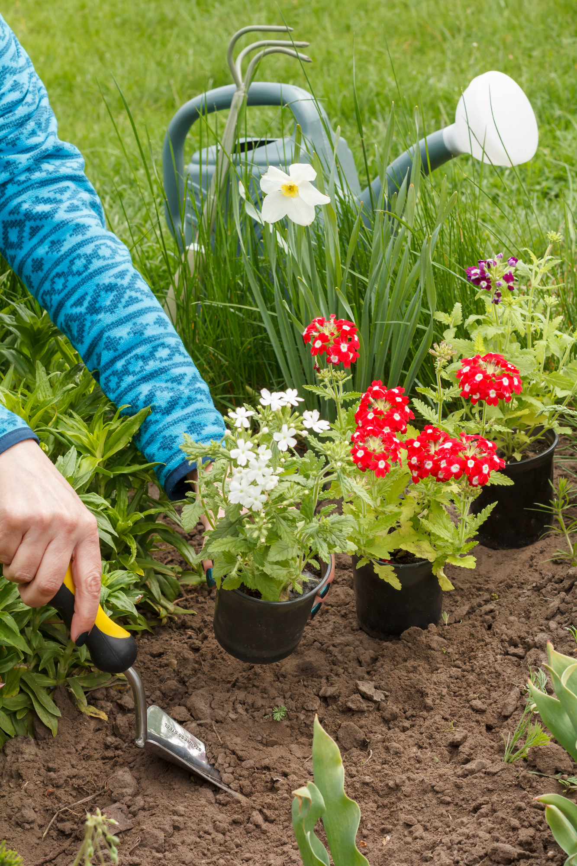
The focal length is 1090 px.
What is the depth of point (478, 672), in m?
1.057
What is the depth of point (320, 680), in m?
1.073
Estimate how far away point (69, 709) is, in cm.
104.4
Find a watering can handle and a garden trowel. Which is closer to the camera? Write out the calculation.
Watering can handle: at (221, 102), depth ≈ 141.9 cm
Garden trowel: at (149, 718), depth ≈ 99.0 cm
Depths: 99.0 < 141.9
Closer: garden trowel
